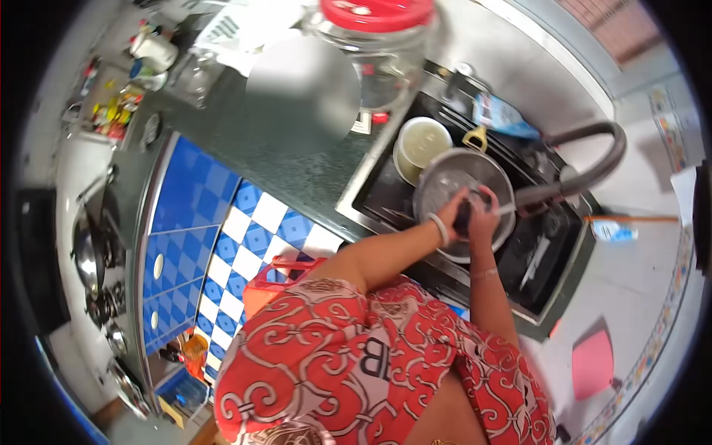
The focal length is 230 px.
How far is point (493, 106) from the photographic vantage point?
1.444 ft

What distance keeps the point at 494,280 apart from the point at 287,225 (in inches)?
45.12

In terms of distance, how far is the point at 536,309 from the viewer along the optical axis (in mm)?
525

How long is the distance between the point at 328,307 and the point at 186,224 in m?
1.59

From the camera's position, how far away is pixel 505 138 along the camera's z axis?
0.50 m

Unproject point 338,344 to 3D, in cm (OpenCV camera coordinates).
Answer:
(-1.9, 9.6, 15.1)

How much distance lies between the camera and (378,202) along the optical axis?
2.343 feet

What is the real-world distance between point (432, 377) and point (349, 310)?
0.11 meters

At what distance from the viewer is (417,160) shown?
0.63m

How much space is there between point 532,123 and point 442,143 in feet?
0.90

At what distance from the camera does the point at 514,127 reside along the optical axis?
17.67 inches

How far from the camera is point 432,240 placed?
40.7cm

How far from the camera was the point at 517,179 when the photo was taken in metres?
0.54

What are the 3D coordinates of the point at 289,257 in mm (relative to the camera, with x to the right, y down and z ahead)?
(-438, 243, 1290)

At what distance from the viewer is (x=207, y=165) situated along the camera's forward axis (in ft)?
4.17

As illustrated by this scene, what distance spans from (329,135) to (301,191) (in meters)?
0.15

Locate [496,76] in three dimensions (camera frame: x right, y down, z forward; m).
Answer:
(0.325, -0.343, 0.405)
